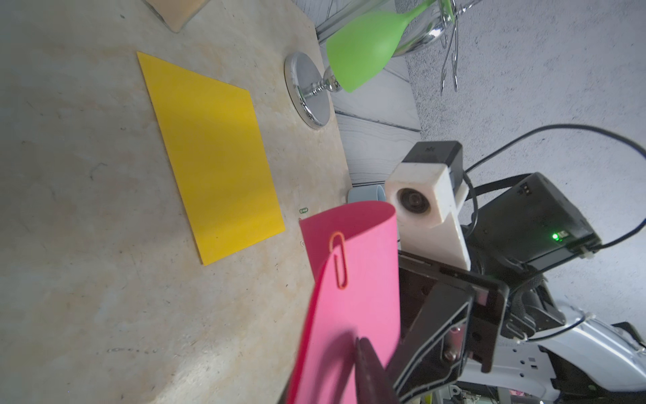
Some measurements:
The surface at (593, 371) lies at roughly 11.2 in from the camera.
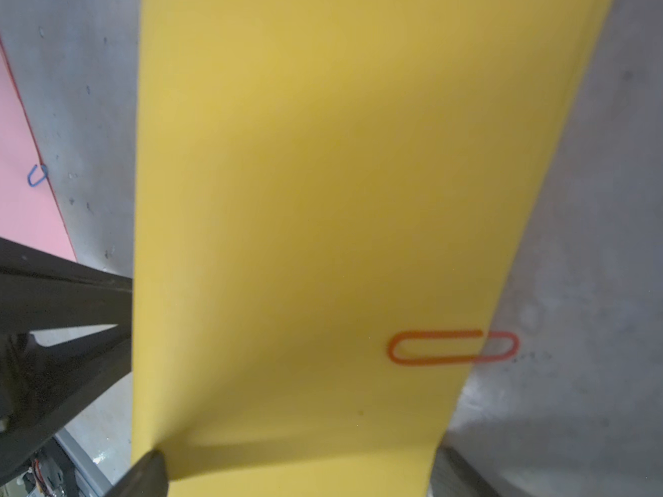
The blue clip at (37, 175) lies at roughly 7.5 in from the camera.
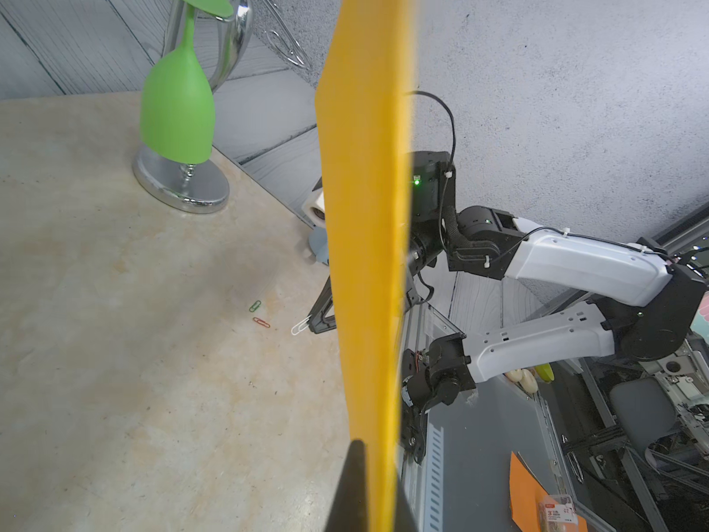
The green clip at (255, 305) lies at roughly 18.7 in from the camera.
